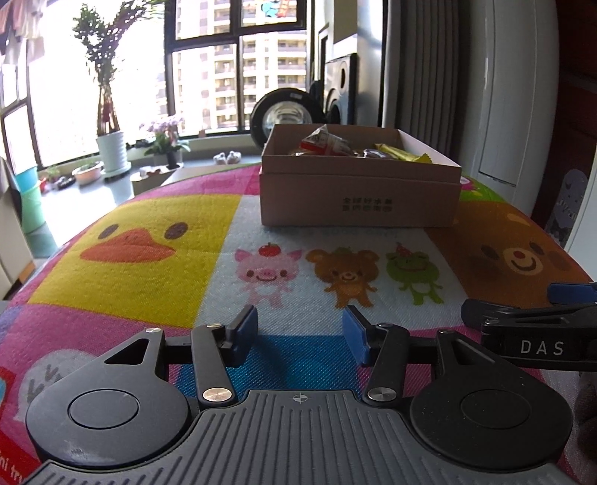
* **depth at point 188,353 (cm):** 9.4
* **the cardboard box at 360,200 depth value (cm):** 24.3
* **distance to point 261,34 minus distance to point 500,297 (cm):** 184.1
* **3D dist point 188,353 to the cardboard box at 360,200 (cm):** 19.5
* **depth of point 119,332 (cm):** 14.3
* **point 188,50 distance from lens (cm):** 202.0
